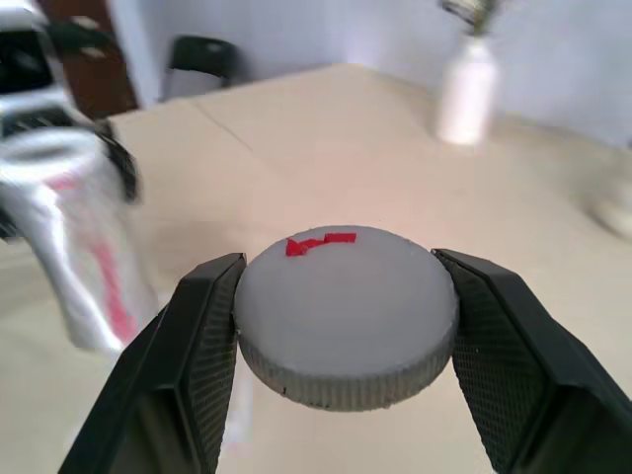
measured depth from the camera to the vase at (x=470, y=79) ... 54 cm
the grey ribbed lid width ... 5 cm
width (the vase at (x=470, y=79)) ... 7 cm
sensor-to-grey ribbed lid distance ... 8 cm
